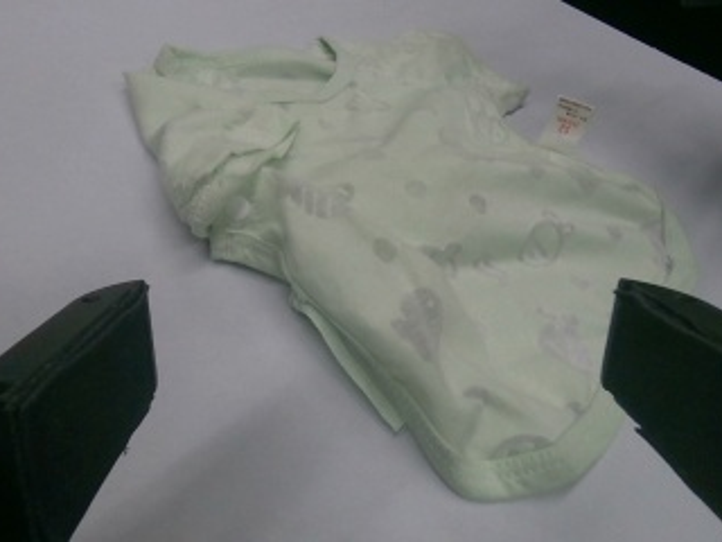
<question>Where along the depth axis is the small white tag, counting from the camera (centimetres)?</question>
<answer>That's 25.9 cm.</answer>
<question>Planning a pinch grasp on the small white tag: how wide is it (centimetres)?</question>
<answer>It measures about 1.8 cm.</answer>
